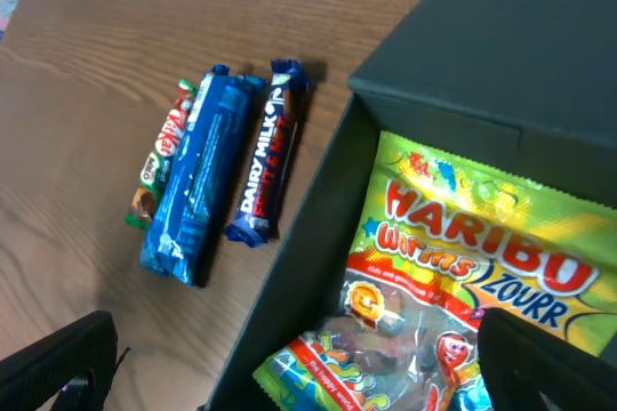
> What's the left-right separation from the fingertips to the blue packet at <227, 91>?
I'd say 2.0 inches left.
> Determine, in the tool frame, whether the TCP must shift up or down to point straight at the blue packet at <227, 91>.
Shift up.
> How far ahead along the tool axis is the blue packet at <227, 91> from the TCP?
Approximately 8.8 inches.
